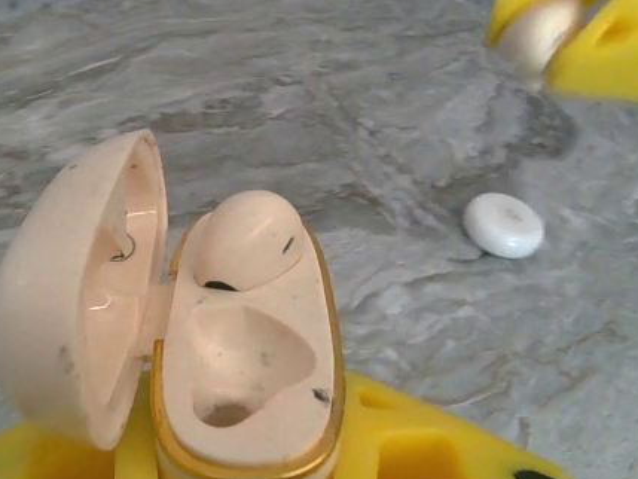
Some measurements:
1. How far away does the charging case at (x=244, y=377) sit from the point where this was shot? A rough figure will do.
0.07 metres
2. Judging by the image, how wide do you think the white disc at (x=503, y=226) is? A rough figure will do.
0.05 metres
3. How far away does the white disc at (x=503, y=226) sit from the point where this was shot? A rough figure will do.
0.37 metres
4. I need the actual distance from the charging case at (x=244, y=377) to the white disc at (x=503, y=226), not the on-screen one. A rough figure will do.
0.34 metres
